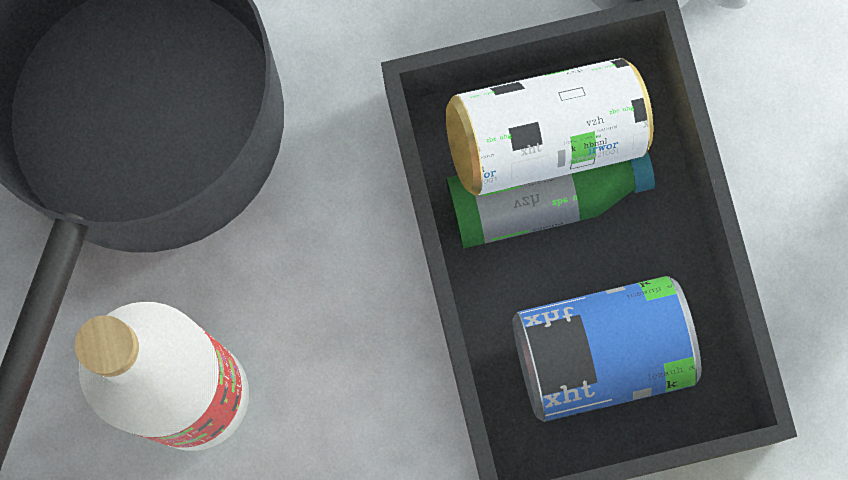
> How far away from the viewer does the spot at pixel x=464, y=209 sit, in mm?
1150 mm
> Tell me the distance from the viewpoint to the bottle seen at x=545, y=201. Report lengths in mm.
1152 mm
> How far is the can seen at x=607, y=348 from me, looking through this camera, in mm?
1107 mm
> Camera-to-spot at pixel x=147, y=86 range, in mm?
1219 mm
> Length of the straight line joining the bottle seen at x=545, y=201 and the can seen at x=607, y=348, in mm?
111 mm
> Please report the distance between the lens and the spot at pixel x=218, y=1. Report lengths in mm.
1218 mm
> Please report the distance between the lens and the spot at pixel x=234, y=154. Report lengths in mm.
1209 mm
> From the spot at pixel x=218, y=1, how far is the spot at pixel x=147, y=86, in mm?
78 mm
